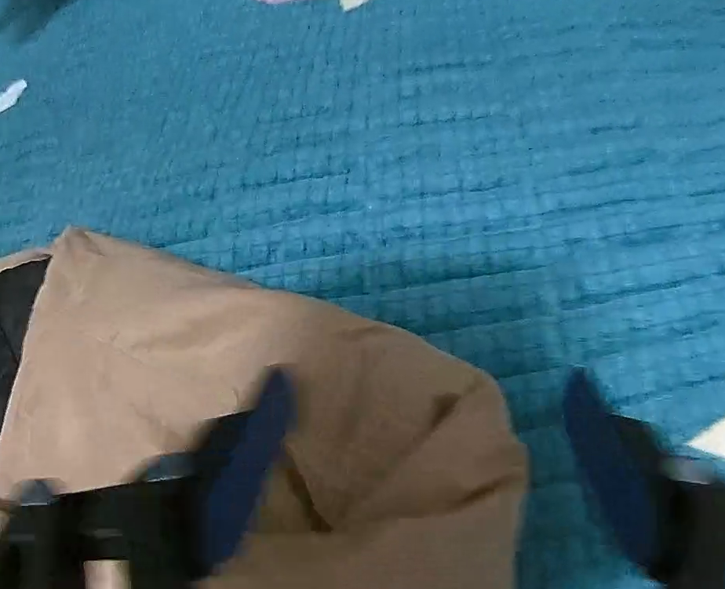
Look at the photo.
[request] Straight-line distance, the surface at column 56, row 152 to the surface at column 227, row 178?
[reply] 13.9 centimeters
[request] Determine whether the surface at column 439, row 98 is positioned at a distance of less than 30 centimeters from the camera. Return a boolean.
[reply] true
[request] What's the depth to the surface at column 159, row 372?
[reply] 13.5 centimeters
